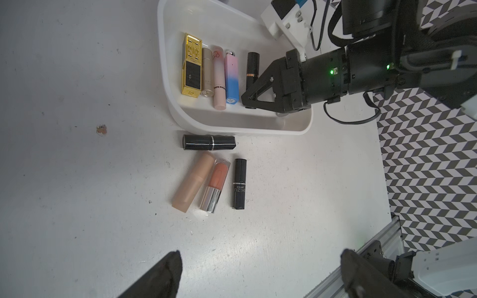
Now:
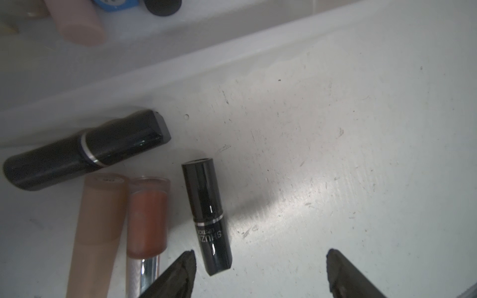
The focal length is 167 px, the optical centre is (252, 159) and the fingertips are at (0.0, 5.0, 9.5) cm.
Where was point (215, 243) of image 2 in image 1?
[241, 193]
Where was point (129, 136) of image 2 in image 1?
[226, 140]
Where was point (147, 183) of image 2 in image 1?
[222, 161]
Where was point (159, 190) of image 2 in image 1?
[226, 165]
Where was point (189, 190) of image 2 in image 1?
[236, 169]
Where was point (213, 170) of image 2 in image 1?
[246, 165]
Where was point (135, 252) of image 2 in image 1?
[213, 185]
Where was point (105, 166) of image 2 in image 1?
[212, 149]
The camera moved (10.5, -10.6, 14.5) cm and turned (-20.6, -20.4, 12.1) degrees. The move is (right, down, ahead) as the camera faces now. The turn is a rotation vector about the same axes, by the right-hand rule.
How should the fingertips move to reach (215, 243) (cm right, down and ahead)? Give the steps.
Match in image 1: (241, 193)
Lens distortion: small
Corrected for the turn = (241, 193) rotated by (20.6, 20.4, -12.1) degrees = (303, 127)
Disparity in y = 127 - 243 = -116 px
Pixels from centre = 127 - 159 = -32 px
Depth = (focal length × move down - pixels from centre × move ahead) / disparity = (167 × (-10.6) - (-32) × 14.5) / (-116) = (-1770.2 - (-464)) / (-116) = -1306.2 / (-116) = 11.3 cm
Right of the camera ≈ -2.6 cm
Down from the camera ≈ 5.3 cm
Offset = (right, down, depth) - fingertips = (-2.6, 5.3, 11.3) - (0.0, 5.0, 9.5) = (-2.6, 0.3, 1.8) cm
Between the fingers? maybe
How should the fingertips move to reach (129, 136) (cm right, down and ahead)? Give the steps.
Match in image 1: (226, 140)
Lens distortion: small
Corrected for the turn = (226, 140) rotated by (20.6, 20.4, -12.1) degrees = (276, 73)
Disparity in x = 276 - 129 = 147 px
Pixels from centre = 276 - 252 = 24 px
Depth = (focal length × move right - pixels from centre × move ahead) / disparity = (167 × 10.5 - 24 × 14.5) / 147 = (1753.5 - 348) / 147 = 1405.5 / 147 = 9.6 cm
Right of the camera = (x - centre x) × depth / focal length = (129 - 252) × 9.6 / 167 = -7.1 cm
Down from the camera = (y - centre y) × depth / focal length = (136 - 159) × 9.6 / 167 = -1.3 cm
Offset = (right, down, depth) - fingertips = (-7.1, -1.3, 9.6) - (0.0, 5.0, 9.5) = (-7.1, -6.3, 0.1) cm
Between the fingers? no
